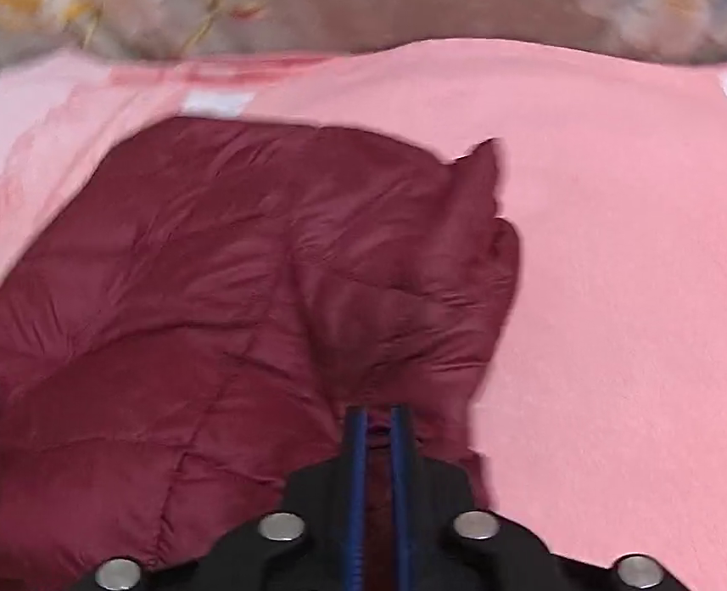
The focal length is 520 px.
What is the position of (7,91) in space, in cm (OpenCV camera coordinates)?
(-42.8, -24.2, 48.8)

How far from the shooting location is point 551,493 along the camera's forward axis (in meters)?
0.19

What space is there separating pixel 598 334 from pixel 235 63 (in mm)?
485

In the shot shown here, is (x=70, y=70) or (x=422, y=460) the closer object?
(x=422, y=460)

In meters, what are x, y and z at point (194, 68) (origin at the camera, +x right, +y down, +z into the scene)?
(-0.198, -0.263, 0.549)

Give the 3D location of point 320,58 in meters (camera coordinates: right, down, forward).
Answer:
(-0.049, -0.258, 0.533)

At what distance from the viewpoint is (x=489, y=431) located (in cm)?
21.8

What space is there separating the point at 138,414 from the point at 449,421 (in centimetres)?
10.1

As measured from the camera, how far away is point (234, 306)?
0.619 feet

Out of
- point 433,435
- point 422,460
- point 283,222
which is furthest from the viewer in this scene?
point 283,222

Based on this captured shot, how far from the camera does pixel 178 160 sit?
26.7cm

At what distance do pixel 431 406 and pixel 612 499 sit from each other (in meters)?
0.09

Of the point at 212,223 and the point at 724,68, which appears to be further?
the point at 724,68

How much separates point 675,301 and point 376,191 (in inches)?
6.87

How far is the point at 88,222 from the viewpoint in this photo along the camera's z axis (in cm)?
24.8

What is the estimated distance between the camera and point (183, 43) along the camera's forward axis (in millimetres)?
538

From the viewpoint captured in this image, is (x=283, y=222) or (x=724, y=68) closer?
(x=283, y=222)

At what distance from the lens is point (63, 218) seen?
0.26 meters

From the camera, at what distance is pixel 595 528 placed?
0.575ft

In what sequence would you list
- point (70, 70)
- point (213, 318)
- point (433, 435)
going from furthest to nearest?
point (70, 70) > point (213, 318) > point (433, 435)

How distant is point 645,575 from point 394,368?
0.12m

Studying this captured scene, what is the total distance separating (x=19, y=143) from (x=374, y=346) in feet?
1.53

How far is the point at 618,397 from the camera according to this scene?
21.7 centimetres
